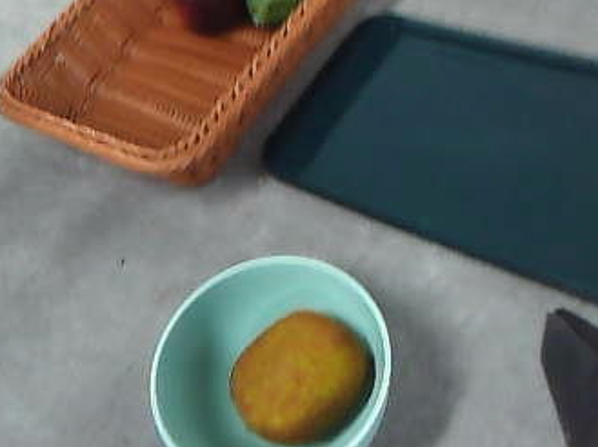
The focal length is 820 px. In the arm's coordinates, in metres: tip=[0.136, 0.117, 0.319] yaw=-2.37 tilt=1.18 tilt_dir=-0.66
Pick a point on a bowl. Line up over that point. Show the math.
Bowl: pixel (188, 382)
Spot straight below the gripper: below the image
Gap right in the image: about -0.117 m
Gap up in the image: about 0.148 m
Image right, in the arm's axes = (cos(yaw), sin(yaw)) = (cos(-2.37), sin(-2.37)) = (-0.717, -0.697)
Image up, in the arm's axes = (-sin(yaw), cos(yaw)) = (0.697, -0.717)
Move = gap right * image right + gap up * image up = -0.117 * (-0.717, -0.697) + 0.148 * (0.697, -0.717) = (0.187, -0.025) m
New position = tip + move = (0.136, 0.117) + (0.187, -0.025) = (0.323, 0.092) m
Length of the move = sqrt(0.187^2 + (-0.025)^2) = 0.189 m
Already lined up (within 0.02 m)? 0.189 >= 0.02, so no
